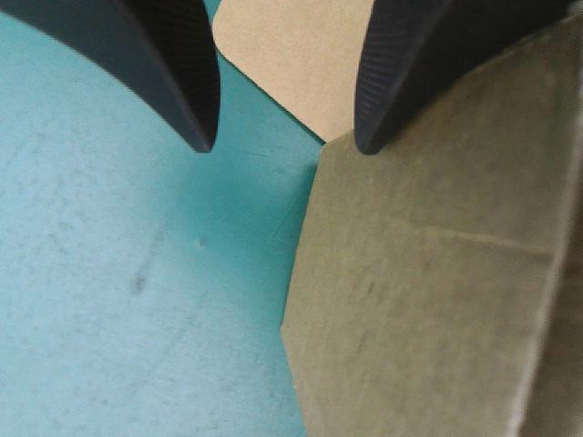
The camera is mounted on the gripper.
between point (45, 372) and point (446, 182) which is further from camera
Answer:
point (45, 372)
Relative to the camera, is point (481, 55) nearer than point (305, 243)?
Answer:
yes
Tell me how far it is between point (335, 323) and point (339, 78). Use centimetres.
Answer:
~16.2 centimetres
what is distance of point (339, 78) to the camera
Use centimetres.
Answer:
~25.1 centimetres
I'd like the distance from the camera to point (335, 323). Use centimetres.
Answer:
~13.7 centimetres
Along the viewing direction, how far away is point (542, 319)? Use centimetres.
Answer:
~5.8 centimetres
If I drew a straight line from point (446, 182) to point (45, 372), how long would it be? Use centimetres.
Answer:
~20.8 centimetres
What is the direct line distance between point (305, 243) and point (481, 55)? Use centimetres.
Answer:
~15.2 centimetres
